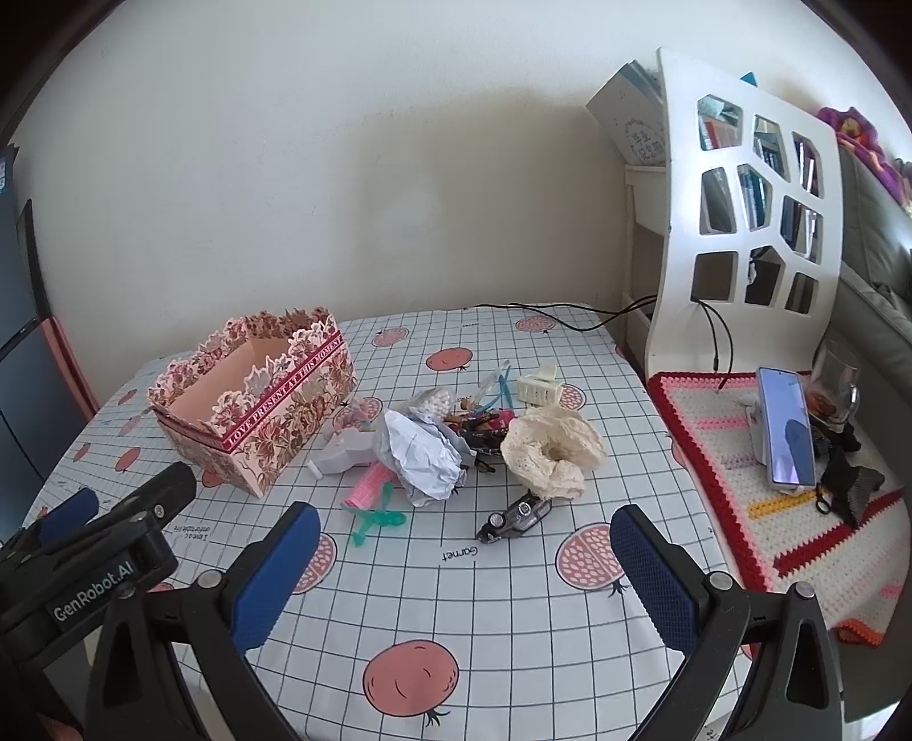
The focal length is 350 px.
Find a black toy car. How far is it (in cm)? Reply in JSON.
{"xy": [527, 511], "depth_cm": 27.6}
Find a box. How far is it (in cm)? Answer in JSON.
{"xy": [239, 407], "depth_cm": 30.9}
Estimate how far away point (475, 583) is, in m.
0.26
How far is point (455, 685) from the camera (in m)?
0.19
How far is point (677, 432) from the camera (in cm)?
36.6
